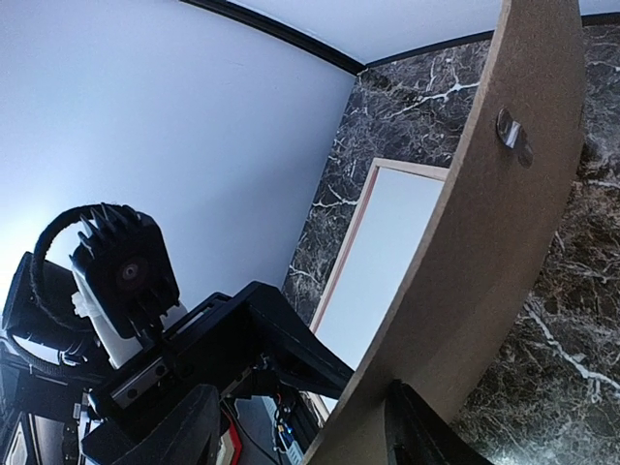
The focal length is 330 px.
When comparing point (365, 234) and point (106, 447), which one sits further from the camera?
point (365, 234)

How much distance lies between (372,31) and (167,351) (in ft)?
2.167

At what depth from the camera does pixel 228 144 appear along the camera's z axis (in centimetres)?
73.4

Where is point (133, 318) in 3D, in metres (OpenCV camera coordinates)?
(-0.070, 0.035, 0.122)

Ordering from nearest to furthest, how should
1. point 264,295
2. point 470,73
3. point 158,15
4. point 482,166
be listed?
point 482,166 → point 264,295 → point 470,73 → point 158,15

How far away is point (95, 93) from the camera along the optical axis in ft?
1.943

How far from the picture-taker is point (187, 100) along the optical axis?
0.675 m

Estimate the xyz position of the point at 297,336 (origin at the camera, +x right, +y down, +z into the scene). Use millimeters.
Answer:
(-2, 51, 158)

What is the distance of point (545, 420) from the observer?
219 millimetres

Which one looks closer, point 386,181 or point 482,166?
point 482,166

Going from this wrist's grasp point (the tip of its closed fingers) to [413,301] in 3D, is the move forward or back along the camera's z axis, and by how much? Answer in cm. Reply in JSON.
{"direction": "back", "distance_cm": 1.7}

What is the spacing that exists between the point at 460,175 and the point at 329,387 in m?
0.130

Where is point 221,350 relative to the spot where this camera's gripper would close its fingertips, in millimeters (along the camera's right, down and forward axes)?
(-44, 11, 75)

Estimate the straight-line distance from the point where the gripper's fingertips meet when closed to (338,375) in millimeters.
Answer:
53

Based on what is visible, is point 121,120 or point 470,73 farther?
point 121,120

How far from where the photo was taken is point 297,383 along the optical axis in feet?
0.587

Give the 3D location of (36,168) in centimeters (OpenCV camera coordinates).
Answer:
(-60.2, -14.8, 57.7)

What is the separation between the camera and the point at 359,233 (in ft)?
1.871

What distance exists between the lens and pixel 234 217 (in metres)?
0.781

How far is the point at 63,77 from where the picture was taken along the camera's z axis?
55.2 cm

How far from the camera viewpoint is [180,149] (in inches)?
27.43

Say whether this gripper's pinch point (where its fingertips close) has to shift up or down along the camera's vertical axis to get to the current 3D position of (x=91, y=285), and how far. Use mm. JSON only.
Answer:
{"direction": "up", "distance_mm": 33}

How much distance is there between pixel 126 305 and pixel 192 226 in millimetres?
660

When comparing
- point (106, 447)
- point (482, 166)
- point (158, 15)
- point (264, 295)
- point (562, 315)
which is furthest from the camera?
point (158, 15)

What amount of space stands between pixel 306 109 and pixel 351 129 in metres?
0.139

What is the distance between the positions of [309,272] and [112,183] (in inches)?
19.13

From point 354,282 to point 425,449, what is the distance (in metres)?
0.493
